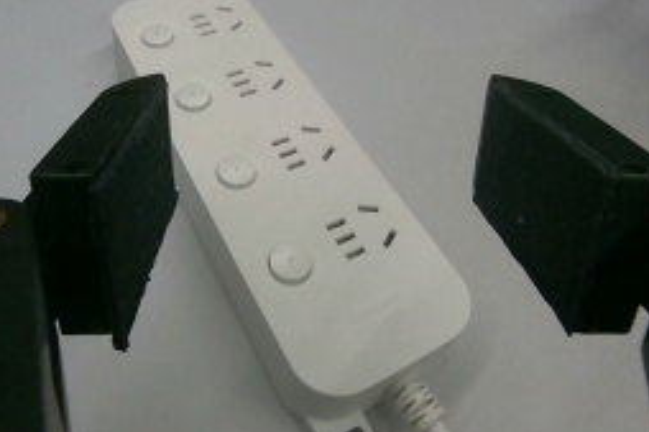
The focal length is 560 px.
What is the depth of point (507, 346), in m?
0.207
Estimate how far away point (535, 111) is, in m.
0.093
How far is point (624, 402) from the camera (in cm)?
19.8
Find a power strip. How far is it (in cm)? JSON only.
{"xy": [341, 279], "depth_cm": 18.6}
